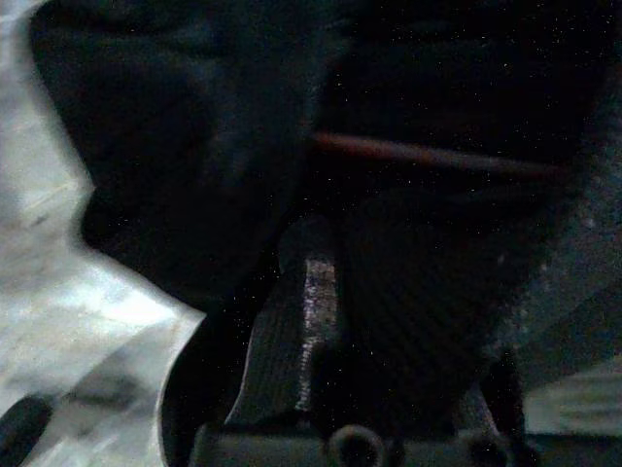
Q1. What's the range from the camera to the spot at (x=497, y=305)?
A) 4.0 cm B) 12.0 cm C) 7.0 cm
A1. C) 7.0 cm

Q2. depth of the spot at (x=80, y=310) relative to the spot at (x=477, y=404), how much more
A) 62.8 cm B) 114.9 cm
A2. A) 62.8 cm

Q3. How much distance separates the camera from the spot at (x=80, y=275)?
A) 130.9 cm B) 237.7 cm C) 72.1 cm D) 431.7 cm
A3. C) 72.1 cm

